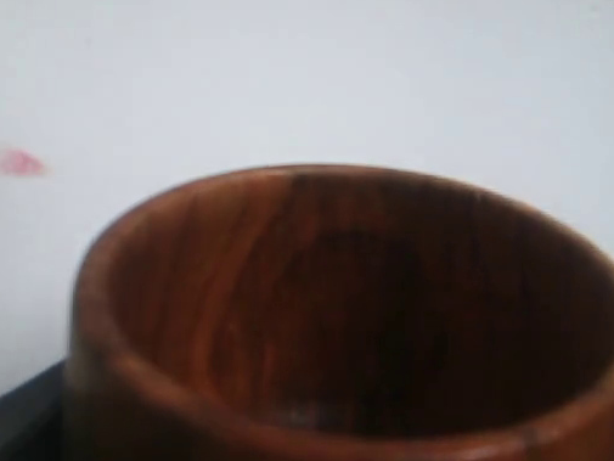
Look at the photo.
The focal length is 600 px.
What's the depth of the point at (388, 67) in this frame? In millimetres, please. Around 292 mm.
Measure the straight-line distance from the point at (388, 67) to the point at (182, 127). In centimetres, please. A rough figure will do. Around 11 cm.
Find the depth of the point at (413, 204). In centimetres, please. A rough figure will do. Around 12 cm.
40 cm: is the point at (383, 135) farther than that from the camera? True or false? False.
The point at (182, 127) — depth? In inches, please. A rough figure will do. Around 9 in.
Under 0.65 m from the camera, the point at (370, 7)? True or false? True.
